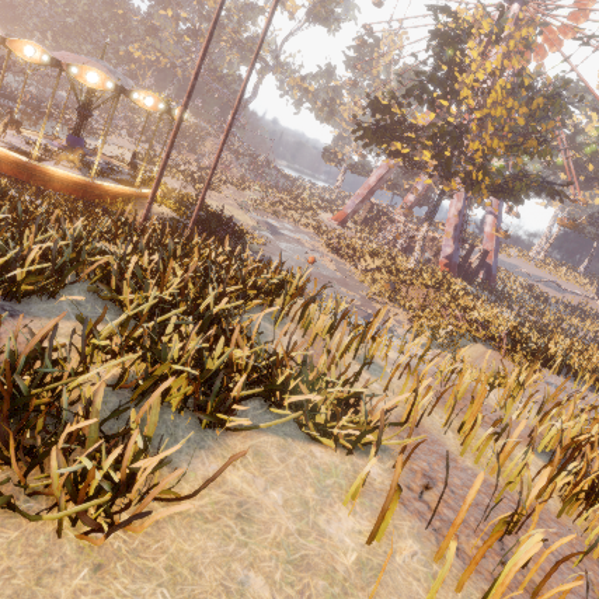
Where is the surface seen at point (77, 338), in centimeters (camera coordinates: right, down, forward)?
(-334, 54, 701)

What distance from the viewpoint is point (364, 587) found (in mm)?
5086

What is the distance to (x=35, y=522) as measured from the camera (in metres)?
4.27

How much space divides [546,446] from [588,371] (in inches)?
446

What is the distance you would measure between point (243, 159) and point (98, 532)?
61.7 m

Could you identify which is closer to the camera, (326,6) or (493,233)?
(493,233)

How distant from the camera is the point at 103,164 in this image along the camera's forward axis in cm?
2060

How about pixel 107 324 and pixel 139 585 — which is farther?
pixel 107 324

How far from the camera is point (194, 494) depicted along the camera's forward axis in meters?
5.02

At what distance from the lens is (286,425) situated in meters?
7.16

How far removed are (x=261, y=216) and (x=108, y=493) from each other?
109 feet

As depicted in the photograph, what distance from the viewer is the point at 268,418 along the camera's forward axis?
7135 millimetres

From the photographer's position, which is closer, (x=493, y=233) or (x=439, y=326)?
(x=439, y=326)

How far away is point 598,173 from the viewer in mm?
54561

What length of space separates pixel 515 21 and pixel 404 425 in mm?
46382

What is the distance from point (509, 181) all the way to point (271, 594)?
91.1 ft

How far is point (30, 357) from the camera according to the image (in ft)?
17.0

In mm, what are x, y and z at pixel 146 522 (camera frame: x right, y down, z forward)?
(-1334, 1910, 4278)

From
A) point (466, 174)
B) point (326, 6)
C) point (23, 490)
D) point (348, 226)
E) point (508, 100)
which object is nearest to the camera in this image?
point (23, 490)

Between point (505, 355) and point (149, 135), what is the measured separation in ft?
156

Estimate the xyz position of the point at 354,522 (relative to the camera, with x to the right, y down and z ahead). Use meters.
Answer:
(0.68, 2.66, 5.89)

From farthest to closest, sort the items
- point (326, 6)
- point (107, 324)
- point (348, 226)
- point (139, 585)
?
point (326, 6), point (348, 226), point (107, 324), point (139, 585)

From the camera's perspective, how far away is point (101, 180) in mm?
17340
